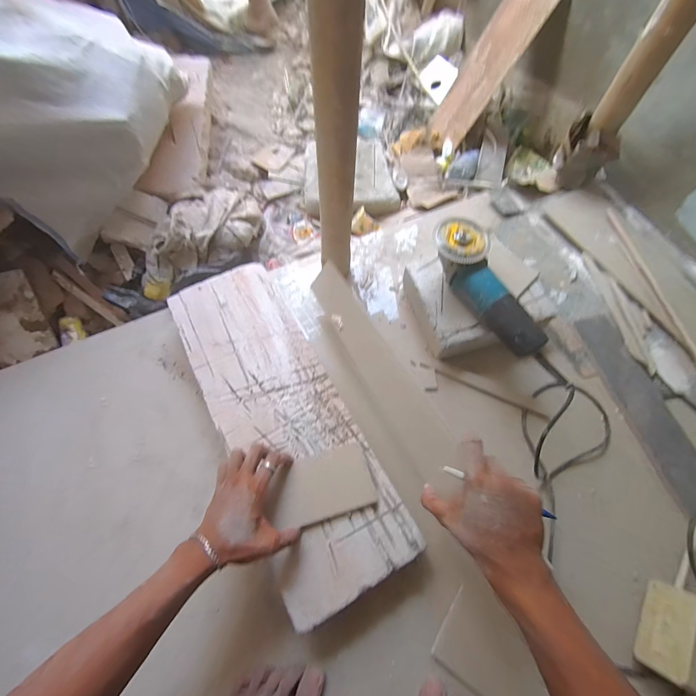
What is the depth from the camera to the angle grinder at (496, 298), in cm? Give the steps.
Opposite edges: (444, 219), (524, 356)
Physical span across the line of sight ≈ 28.1 cm
Span in the image = √((524 − 444)² + (356 − 219)²) = 159 px
Focal length ≈ 330 px
Depth = focal length × physical span / span in the image = 330 × 28.1 / 159 = 58.3 cm
